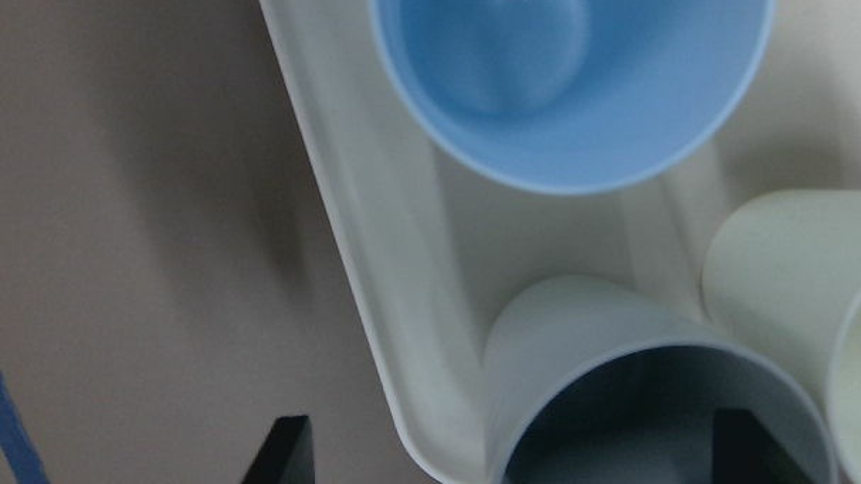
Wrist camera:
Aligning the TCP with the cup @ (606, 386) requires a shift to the right.
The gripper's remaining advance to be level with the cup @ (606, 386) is 53 mm.
